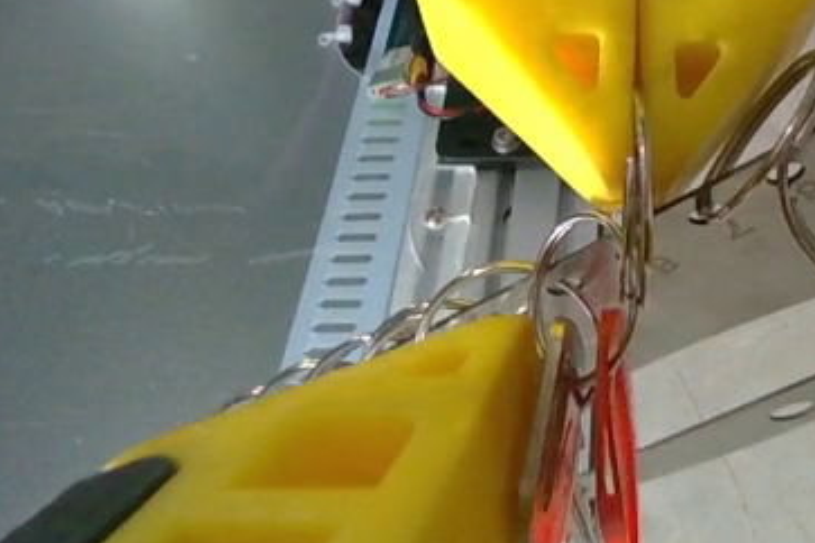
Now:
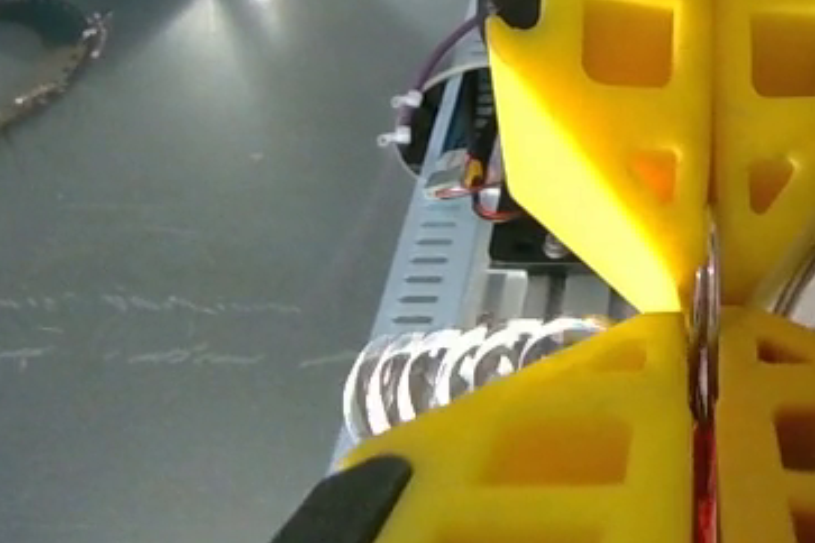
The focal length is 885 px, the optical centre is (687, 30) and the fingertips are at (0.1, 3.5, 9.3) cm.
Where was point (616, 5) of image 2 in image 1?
out of view
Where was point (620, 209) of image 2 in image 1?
[542, 97]
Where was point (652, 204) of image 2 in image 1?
[574, 91]
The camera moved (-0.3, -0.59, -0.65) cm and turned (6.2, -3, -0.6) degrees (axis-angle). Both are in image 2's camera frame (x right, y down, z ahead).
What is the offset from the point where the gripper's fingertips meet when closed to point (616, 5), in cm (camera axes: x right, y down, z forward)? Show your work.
Match in image 1: out of view, so can't triangulate
Depth by eye ~ 9.9 cm
Right of the camera = (x - centre x) * depth / focal length = (616 - 687) * 9.9 / 885 = -0.8 cm
Down from the camera = (y - centre y) * depth / focal length = (5 - 30) * 9.9 / 885 = -0.3 cm
Offset = (right, down, depth) - fingertips = (-0.8, -0.3, 9.9) - (0.1, 3.5, 9.3) = (-0.9, -3.8, 0.6) cm
Between the fingers? no
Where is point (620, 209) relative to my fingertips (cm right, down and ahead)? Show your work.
Match in image 1: (542, 97)
Lens distortion: small
Corrected for the turn = (542, 97) rotated by (-6.2, 3, 0.6) degrees = (586, 192)
Shift in x = 586 - 620 = -34 px
Pixels from centre = 586 - 687 = -101 px
Depth = (focal length * move right - pixels from centre * move ahead) / shift = (885 * (-0.3) - (-101) * (-0.65)) / (-34) = (-265.5 - 65.65) / (-34) = -331.15 / (-34) = 9.7 cm
Right of the camera = (x - centre x) * depth / focal length = (620 - 687) * 9.7 / 885 = -0.7 cm
Down from the camera = (y - centre y) * depth / focal length = (209 - 30) * 9.7 / 885 = 2.0 cm
Offset = (right, down, depth) - fingertips = (-0.7, 2.0, 9.7) - (0.1, 3.5, 9.3) = (-0.8, -1.5, 0.4) cm
Between the fingers? maybe
